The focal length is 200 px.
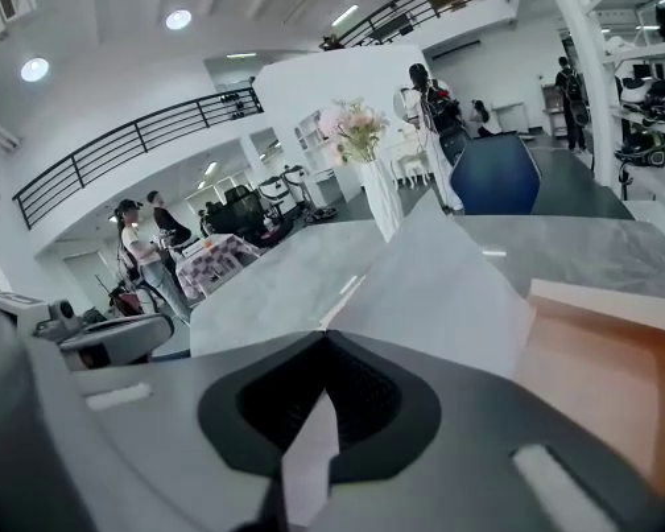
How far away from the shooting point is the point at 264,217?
93.11 inches

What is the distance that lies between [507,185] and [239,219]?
8.144 feet

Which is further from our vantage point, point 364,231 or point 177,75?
point 177,75

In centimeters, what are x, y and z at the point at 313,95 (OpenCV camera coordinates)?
(-36.8, -326.7, 301.3)

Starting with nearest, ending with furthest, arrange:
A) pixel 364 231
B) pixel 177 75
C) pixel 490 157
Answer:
pixel 364 231
pixel 490 157
pixel 177 75

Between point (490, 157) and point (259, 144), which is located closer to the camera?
point (490, 157)

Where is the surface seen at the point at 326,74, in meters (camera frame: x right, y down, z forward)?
(-0.096, -3.397, 2.603)

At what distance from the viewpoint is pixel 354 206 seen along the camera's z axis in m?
3.331

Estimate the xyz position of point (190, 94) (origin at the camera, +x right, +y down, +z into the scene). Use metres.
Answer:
(-3.334, -3.840, 2.966)

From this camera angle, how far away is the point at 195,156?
342.8 centimetres

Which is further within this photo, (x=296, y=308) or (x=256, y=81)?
(x=256, y=81)

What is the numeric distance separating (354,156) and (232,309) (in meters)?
0.531

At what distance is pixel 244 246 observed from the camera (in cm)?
176.8

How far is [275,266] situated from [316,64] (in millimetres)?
4107

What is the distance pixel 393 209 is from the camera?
0.440 m

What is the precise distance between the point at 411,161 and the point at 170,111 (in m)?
5.107

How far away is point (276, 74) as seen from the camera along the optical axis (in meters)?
3.053

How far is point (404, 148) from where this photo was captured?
8.832 ft

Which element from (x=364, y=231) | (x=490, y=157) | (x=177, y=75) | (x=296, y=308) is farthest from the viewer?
(x=177, y=75)

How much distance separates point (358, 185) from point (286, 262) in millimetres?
3626

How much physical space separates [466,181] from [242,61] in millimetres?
6905

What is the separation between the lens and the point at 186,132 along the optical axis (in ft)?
10.414

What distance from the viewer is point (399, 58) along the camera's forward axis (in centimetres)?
194.0
